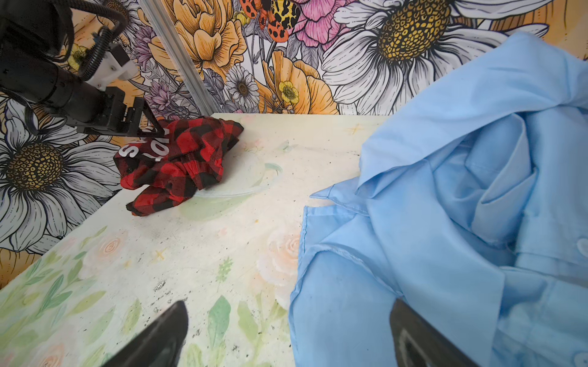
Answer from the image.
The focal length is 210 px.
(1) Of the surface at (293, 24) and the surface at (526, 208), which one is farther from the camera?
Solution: The surface at (293, 24), it's more distant.
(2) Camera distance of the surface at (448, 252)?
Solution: The depth is 0.161 metres.
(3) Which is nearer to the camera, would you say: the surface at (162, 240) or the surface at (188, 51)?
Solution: Going with the surface at (162, 240).
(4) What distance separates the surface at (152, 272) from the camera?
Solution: The depth is 0.332 metres.
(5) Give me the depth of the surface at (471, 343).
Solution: Looks like 0.146 metres.
